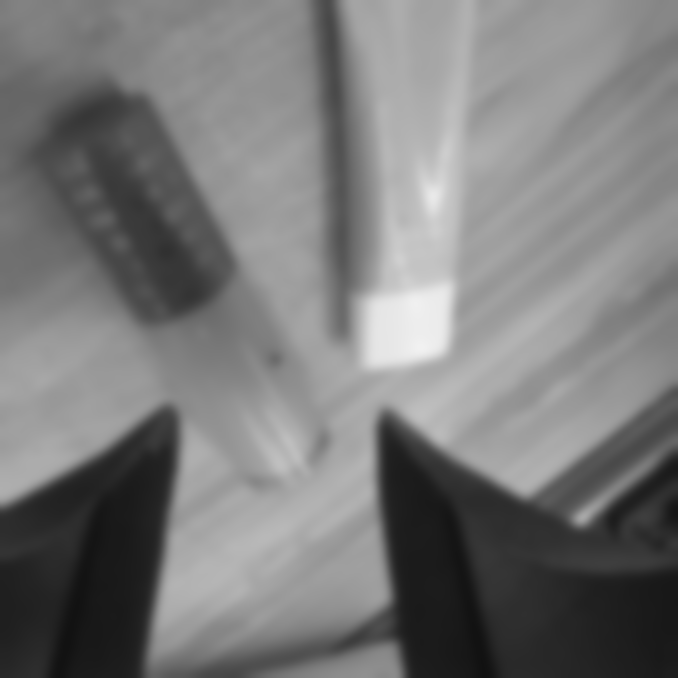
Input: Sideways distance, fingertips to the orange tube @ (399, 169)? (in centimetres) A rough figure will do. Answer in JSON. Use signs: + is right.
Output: {"right_cm": 3}
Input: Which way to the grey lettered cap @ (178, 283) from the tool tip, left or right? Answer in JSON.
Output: {"value": "left"}
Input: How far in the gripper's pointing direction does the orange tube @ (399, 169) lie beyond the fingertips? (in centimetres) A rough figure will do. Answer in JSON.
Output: {"value_cm": 6}
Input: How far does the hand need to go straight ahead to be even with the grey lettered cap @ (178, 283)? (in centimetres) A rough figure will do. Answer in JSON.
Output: {"value_cm": 2}
